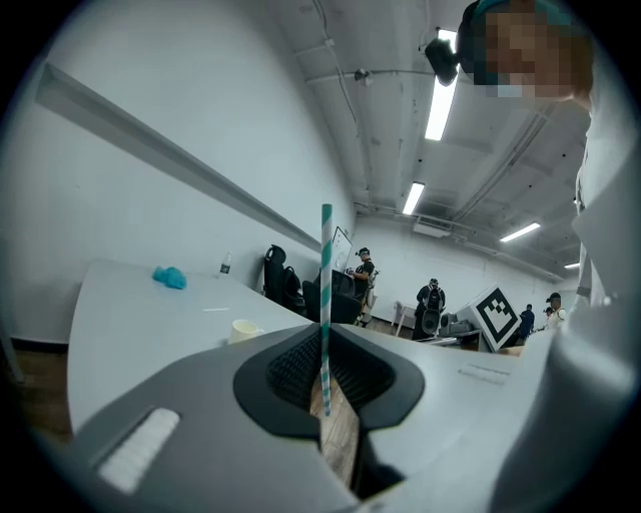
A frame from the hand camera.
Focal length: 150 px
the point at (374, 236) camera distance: 4642 millimetres.
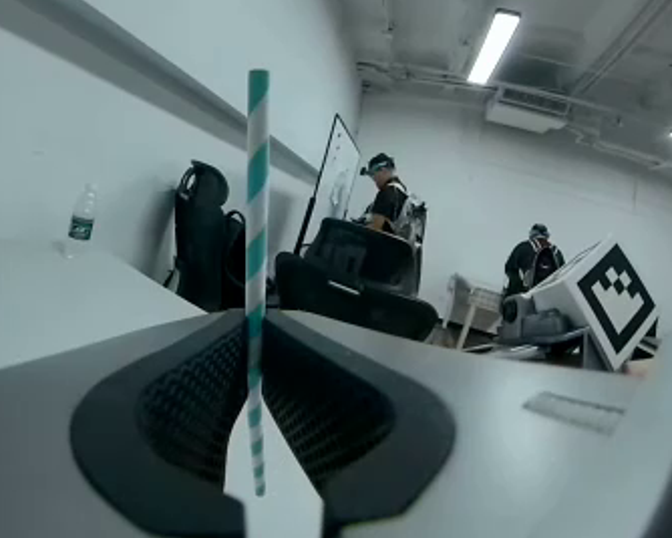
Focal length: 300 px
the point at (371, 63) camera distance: 3410 millimetres.
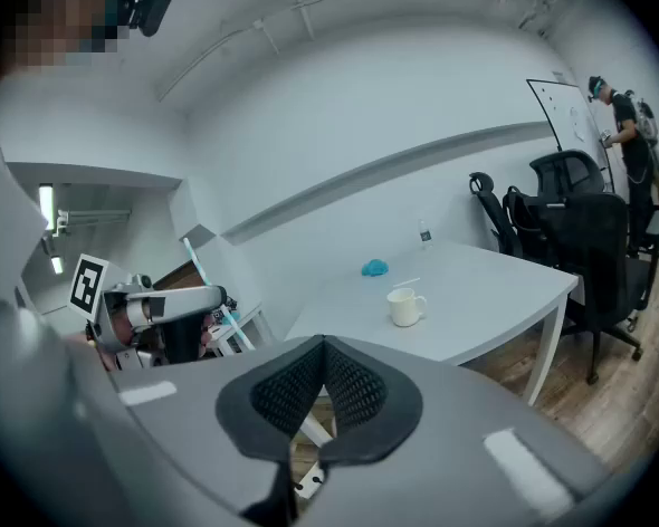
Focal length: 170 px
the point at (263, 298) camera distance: 1667 millimetres.
